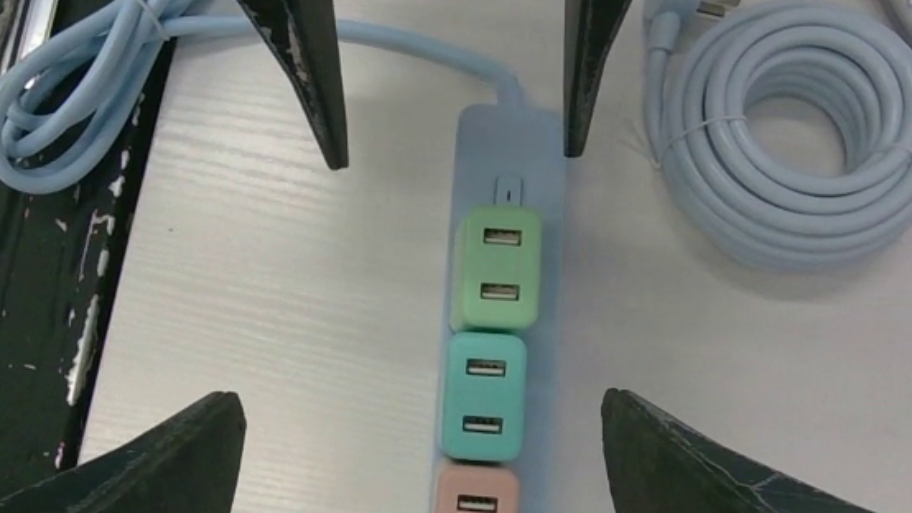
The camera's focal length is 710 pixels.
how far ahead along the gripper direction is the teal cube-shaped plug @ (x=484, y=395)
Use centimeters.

approx. 4.2 cm

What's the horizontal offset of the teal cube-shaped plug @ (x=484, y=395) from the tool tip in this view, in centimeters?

right by 2.0 cm

